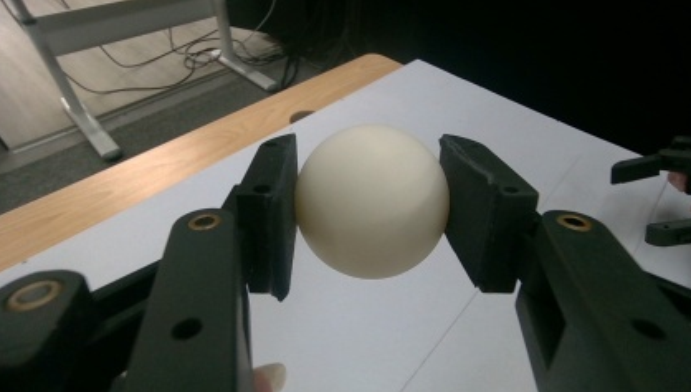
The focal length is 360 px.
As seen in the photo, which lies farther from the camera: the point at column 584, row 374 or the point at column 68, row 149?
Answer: The point at column 68, row 149 is farther.
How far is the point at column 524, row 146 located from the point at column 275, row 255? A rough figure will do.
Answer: Just about 48 centimeters.
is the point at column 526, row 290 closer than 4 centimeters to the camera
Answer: No.
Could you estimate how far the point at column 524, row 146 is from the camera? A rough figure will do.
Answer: The depth is 48 centimeters.
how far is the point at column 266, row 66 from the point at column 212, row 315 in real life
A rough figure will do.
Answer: It comes to 207 centimeters.
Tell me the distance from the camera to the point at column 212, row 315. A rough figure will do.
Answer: It's roughly 5 centimeters from the lens.
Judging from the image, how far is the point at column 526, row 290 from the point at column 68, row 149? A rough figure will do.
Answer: ~171 centimeters
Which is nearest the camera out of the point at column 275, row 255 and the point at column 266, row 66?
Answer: That would be the point at column 275, row 255.
